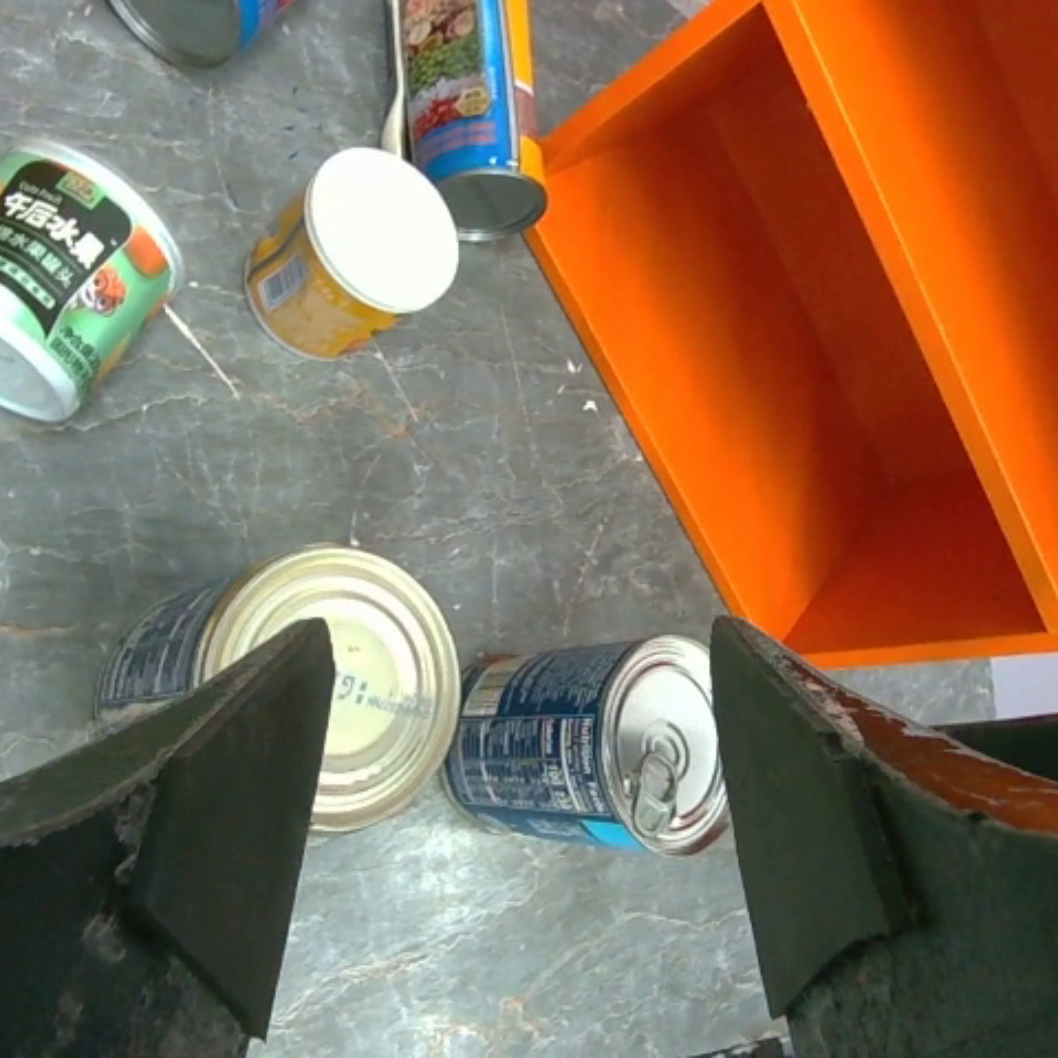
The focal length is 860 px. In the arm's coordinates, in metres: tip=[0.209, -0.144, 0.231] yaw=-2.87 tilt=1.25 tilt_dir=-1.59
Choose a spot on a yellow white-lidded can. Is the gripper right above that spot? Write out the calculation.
Yellow white-lidded can: at (358, 254)
Where the gripper would land: (132, 705)
Offset right in the image ≈ 0.044 m
Offset up in the image ≈ 0.167 m
Image right, in the arm's axes = (cos(yaw), sin(yaw)) = (cos(-2.87), sin(-2.87)) = (-0.963, -0.268)
Image up, in the arm's axes = (-sin(yaw), cos(yaw)) = (0.268, -0.963)
Move = offset right × image right + offset up × image up = 0.044 × (-0.963, -0.268) + 0.167 × (0.268, -0.963) = (0.002, -0.173) m
New position = tip + move = (0.209, -0.144) + (0.002, -0.173) = (0.211, -0.317) m
Length of the move = √(0.002² + (-0.173)²) = 0.173 m
Lined up (within 0.02 m)? 0.173 ≥ 0.02, so no
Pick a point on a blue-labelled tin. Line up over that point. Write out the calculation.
Blue-labelled tin: at (470, 104)
Where the gripper would land: (132, 705)
Offset right in the image ≈ 0.104 m
Offset up in the image ≈ 0.278 m
Image right, in the arm's axes = (cos(yaw), sin(yaw)) = (cos(-2.87), sin(-2.87)) = (-0.963, -0.268)
Image up, in the arm's axes = (-sin(yaw), cos(yaw)) = (0.268, -0.963)
Move = offset right × image right + offset up × image up = 0.104 × (-0.963, -0.268) + 0.278 × (0.268, -0.963) = (-0.026, -0.296) m
New position = tip + move = (0.209, -0.144) + (-0.026, -0.296) = (0.183, -0.440) m
Length of the move = √((-0.026)² + (-0.296)²) = 0.297 m
Lined up already (within 0.02 m)? 0.297 ≥ 0.02, so no
